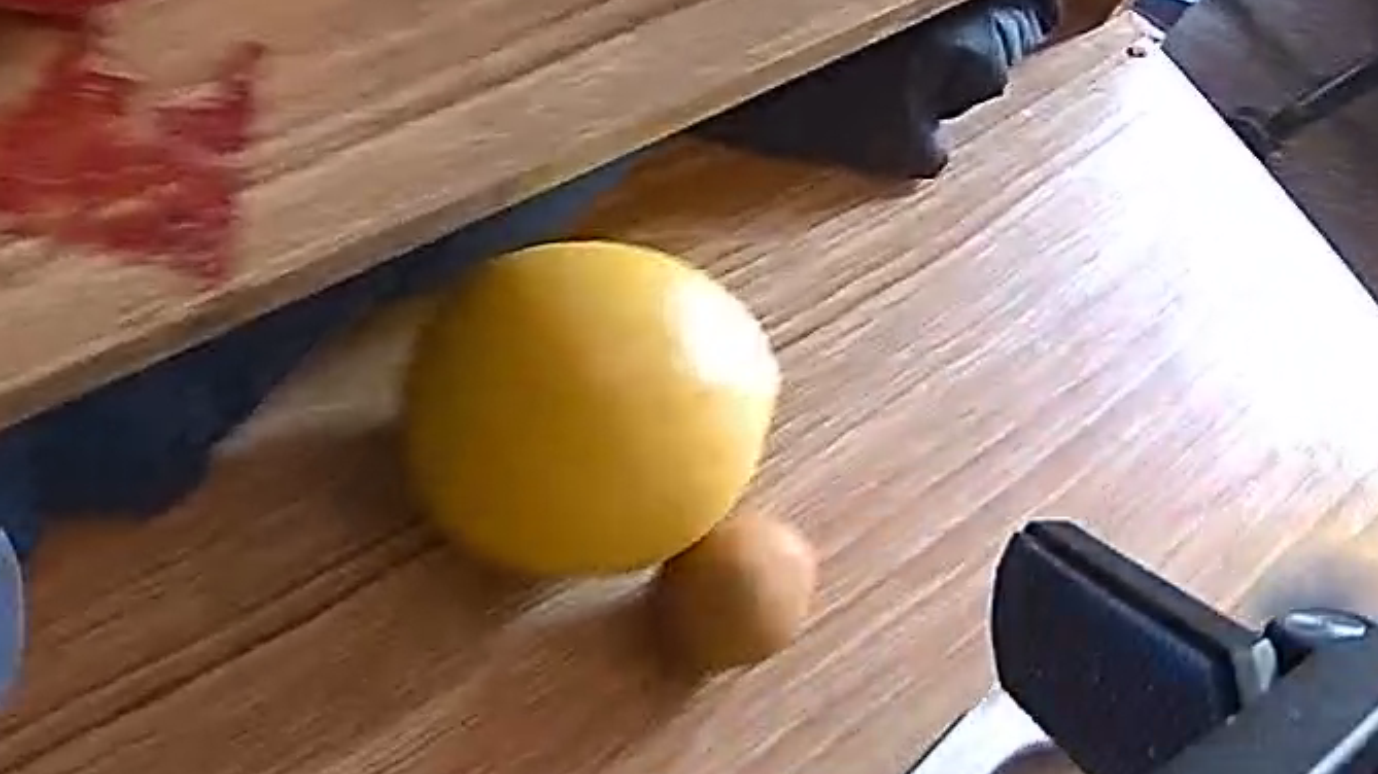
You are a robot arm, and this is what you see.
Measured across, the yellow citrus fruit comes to 5.9 centimeters.
